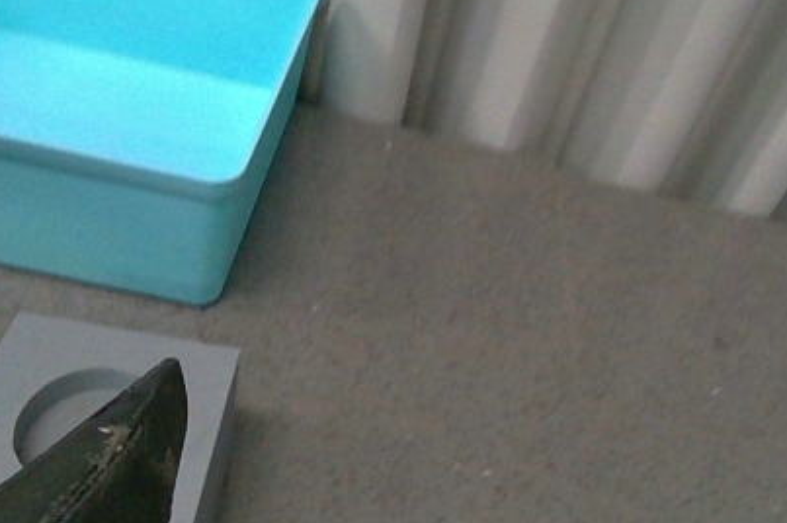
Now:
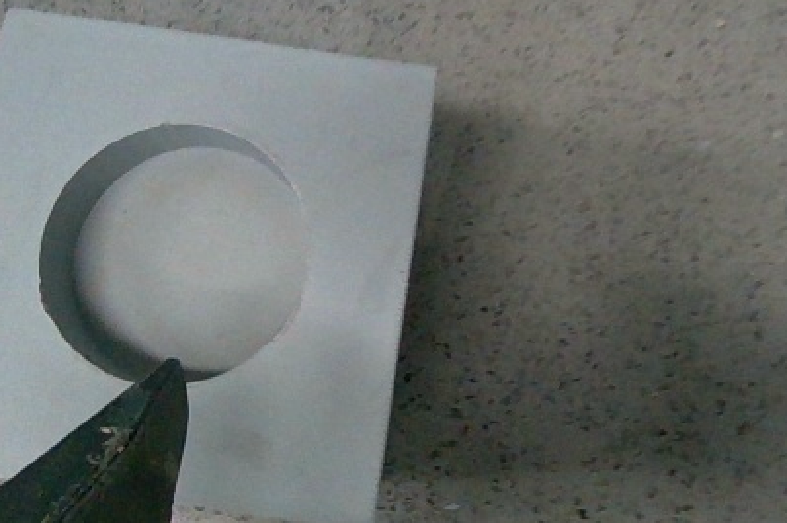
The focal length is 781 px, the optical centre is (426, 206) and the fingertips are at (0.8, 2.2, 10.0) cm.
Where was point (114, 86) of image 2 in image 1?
[67, 351]
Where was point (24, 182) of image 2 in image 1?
[10, 393]
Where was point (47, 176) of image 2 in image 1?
[24, 390]
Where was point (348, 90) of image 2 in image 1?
[192, 358]
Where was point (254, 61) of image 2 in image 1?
[143, 341]
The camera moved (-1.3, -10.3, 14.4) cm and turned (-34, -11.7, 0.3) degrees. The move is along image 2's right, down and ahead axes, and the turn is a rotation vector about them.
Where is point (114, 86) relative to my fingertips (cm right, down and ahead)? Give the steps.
Match in image 1: (67, 351)
Lens distortion: small
Corrected for the turn = (67, 351) rotated by (34, 11.7, -0.3) degrees = (232, -127)
Shift in y = -127 − 86 = -213 px
Pixels from centre = -127 − 206 = -333 px
Depth = (focal length × move down − pixels from centre × move ahead) / shift = (781 × (-10.3) − (-333) × 14.4) / (-213) = (-8044.3 − (-4795.2)) / (-213) = -3249.1 / (-213) = 15.3 cm
Right of the camera = (x − centre x) × depth / focal length = (114 − 426) × 15.3 / 781 = -6.1 cm
Down from the camera = (y − centre y) × depth / focal length = (86 − 206) × 15.3 / 781 = -2.4 cm
From the fingertips = (right, down, depth) − fingertips = (-6.1, -2.4, 15.3) − (0.8, 2.2, 10.0) = (-6.9, -4.6, 5.3) cm
Between the fingers? no
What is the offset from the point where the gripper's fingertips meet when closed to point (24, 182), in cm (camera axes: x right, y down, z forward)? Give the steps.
Match in image 1: (10, 393)
Lens distortion: small
Corrected for the turn = (10, 393) rotated by (34, 11.7, -0.3) degrees = (189, -82)
Shift in y = -82 − 182 = -264 px
Pixels from centre = -82 − 206 = -288 px
Depth = (focal length × move down − pixels from centre × move ahead) / shift = (781 × (-10.3) − (-288) × 14.4) / (-264) = (-8044.3 − (-4147.2)) / (-264) = -3897.1 / (-264) = 14.8 cm
Right of the camera = (x − centre x) × depth / focal length = (24 − 426) × 14.8 / 781 = -7.6 cm
Down from the camera = (y − centre y) × depth / focal length = (182 − 206) × 14.8 / 781 = -0.5 cm
From the fingertips = (right, down, depth) − fingertips = (-7.6, -0.5, 14.8) − (0.8, 2.2, 10.0) = (-8.4, -2.7, 4.8) cm
Between the fingers? no
